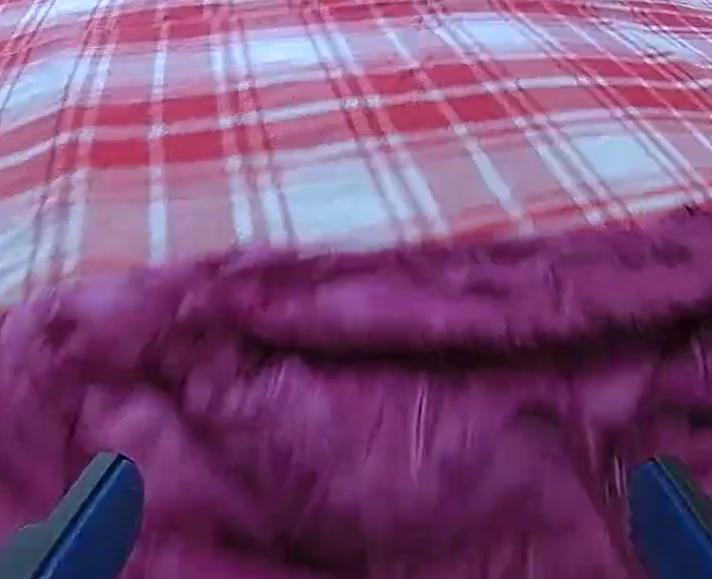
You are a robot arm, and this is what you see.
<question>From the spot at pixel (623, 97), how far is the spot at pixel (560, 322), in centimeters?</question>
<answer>25.5 cm.</answer>
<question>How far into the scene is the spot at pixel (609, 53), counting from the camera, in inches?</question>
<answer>17.6 in.</answer>
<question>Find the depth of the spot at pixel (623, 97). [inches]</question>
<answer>15.4 in.</answer>
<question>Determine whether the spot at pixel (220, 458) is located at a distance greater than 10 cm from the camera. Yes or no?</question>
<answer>Yes.</answer>
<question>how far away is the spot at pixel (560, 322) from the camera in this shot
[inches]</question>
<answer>8.2 in.</answer>
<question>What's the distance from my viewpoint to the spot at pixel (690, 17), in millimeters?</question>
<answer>558 mm.</answer>
